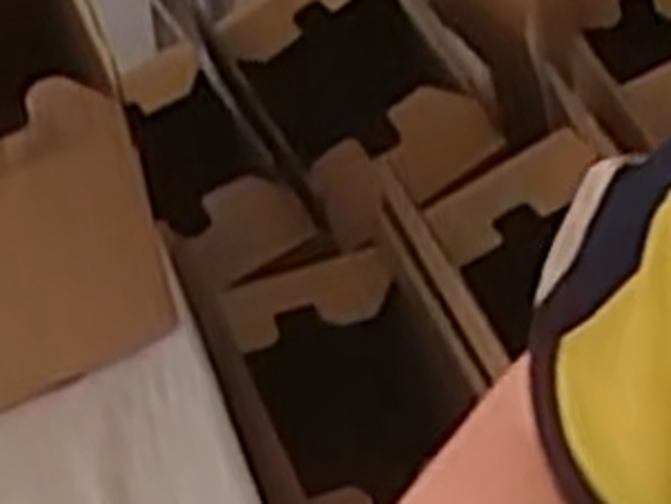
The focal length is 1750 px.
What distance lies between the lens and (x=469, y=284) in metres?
0.905

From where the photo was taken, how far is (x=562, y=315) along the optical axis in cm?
38.8

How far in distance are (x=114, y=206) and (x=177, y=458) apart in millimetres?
128

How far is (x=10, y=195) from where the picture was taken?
2.473 feet

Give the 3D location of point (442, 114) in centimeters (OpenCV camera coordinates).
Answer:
(6.6, -8.4, 107.0)

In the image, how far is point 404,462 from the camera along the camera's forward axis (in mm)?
907

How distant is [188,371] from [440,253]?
14.9 cm

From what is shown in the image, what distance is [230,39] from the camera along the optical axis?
46.32 inches

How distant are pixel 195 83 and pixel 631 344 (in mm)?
816

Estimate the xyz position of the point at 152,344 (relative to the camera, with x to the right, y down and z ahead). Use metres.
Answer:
(-0.088, 0.044, 0.863)

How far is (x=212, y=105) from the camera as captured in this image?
1156 mm

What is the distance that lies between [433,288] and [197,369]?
12.7 cm

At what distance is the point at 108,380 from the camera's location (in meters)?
0.859

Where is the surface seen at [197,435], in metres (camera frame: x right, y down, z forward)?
(-0.065, 0.087, 0.848)

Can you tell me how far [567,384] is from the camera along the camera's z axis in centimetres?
37.2

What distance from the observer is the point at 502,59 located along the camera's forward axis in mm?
1424

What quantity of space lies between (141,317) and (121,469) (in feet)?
0.234
